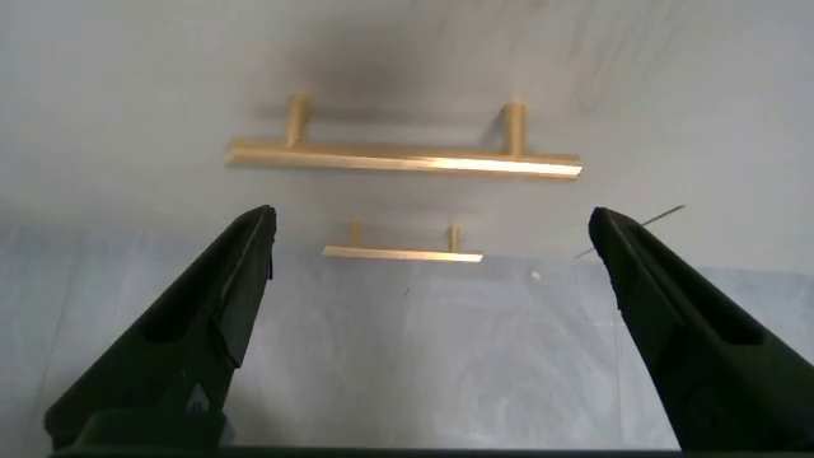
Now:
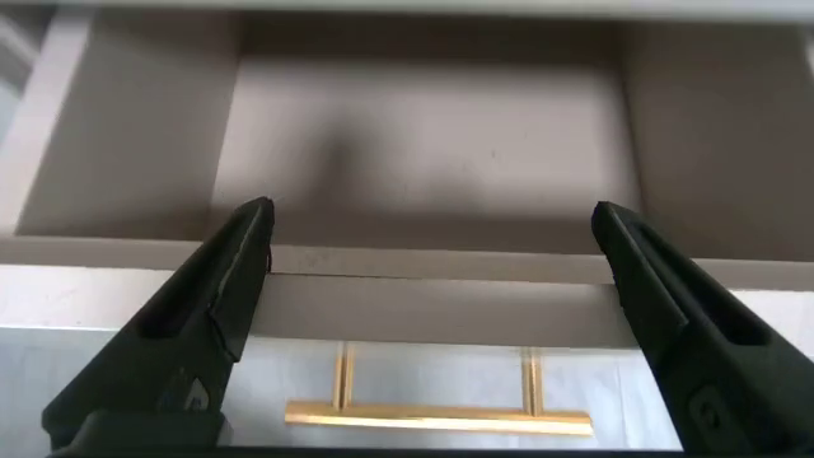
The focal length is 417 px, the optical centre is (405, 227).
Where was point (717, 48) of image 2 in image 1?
out of view
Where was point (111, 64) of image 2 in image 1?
out of view
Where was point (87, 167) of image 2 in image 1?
out of view
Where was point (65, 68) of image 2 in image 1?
out of view
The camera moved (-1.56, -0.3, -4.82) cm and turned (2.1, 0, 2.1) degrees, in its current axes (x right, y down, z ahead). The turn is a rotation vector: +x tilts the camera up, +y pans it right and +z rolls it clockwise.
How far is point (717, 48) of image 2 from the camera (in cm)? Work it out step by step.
Match in image 1: out of view, so can't triangulate
Depth by eye ≈ 23.9 cm
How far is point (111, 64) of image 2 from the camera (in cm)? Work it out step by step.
Match in image 1: out of view, so can't triangulate
Depth by eye ≈ 20.7 cm
